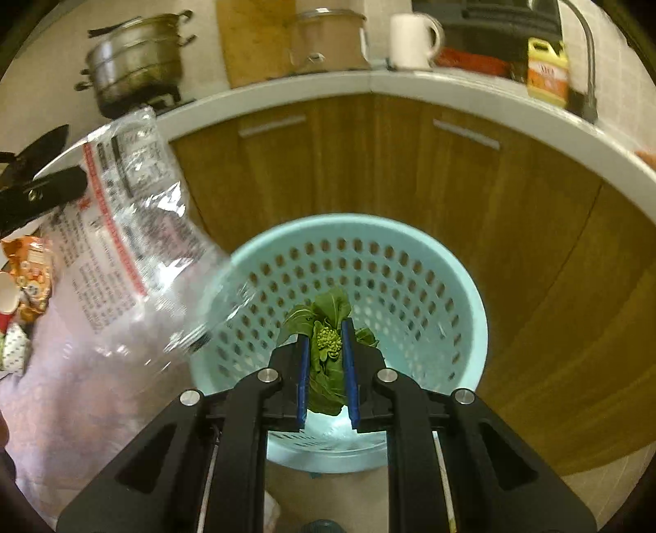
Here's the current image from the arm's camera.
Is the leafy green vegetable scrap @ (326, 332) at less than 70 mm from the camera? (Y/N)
N

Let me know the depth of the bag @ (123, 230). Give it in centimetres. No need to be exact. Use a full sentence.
In this image, the depth of the bag @ (123, 230) is roughly 10 cm.

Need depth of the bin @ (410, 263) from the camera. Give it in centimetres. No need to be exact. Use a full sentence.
From the viewpoint of this photo, the bin @ (410, 263) is 29 cm away.

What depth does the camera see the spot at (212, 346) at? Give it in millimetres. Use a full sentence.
From where the picture was taken, the spot at (212, 346) is about 210 mm away.

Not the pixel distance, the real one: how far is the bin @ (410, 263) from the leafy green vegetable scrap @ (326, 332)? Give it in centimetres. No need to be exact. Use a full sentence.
In the real scene, the bin @ (410, 263) and the leafy green vegetable scrap @ (326, 332) are separated by 20 cm, point to point.

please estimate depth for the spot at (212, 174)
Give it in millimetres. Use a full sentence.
The spot at (212, 174) lies at roughly 453 mm from the camera.

